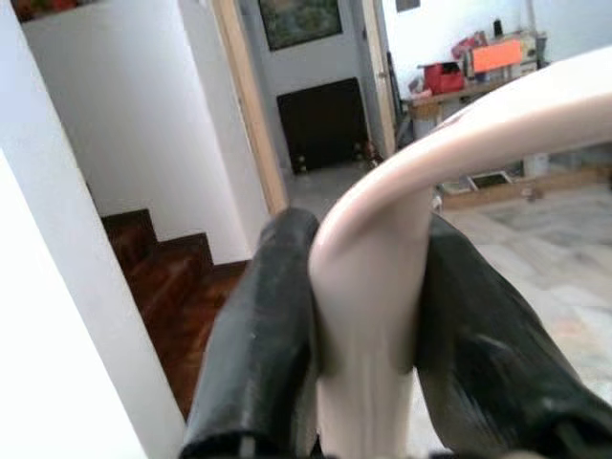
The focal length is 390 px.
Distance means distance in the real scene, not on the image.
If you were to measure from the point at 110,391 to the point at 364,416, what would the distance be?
0.778 meters

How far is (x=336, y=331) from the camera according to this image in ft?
0.220

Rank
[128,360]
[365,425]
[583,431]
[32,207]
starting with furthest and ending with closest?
[128,360], [32,207], [365,425], [583,431]

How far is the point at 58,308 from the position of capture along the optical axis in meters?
0.642

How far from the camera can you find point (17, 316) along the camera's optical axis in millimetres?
654

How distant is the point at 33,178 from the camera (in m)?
0.608

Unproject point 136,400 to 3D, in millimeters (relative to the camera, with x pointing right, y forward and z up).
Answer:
(-343, 756, -349)

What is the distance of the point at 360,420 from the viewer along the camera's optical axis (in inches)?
3.24

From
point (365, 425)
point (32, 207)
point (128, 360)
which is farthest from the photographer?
point (128, 360)

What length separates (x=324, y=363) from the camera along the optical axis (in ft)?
0.235

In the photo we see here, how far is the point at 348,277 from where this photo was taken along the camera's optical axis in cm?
6.2

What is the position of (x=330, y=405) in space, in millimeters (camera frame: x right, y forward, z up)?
(5, 79, -38)

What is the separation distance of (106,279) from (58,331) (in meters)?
0.118

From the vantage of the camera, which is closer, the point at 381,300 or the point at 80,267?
the point at 381,300

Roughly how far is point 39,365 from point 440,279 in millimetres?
846

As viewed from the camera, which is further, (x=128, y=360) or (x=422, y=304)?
(x=128, y=360)

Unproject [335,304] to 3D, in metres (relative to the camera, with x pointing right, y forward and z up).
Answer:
(0.005, 0.064, -0.013)

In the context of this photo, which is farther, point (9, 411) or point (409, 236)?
point (9, 411)

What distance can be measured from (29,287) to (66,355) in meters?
0.142

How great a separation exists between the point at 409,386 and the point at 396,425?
0.036 feet

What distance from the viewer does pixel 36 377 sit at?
70.2 centimetres

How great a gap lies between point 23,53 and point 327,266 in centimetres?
78.9

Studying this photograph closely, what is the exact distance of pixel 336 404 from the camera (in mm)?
80
